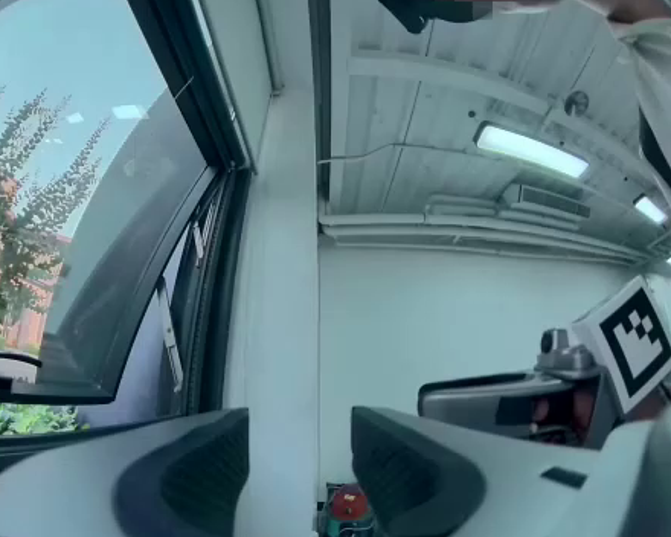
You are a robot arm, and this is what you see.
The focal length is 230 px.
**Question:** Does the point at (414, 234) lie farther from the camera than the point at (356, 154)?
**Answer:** Yes

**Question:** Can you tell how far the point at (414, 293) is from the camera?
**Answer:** 2.32 metres

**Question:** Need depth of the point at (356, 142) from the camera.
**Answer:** 1.74 metres

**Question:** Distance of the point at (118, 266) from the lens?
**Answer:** 0.39 metres

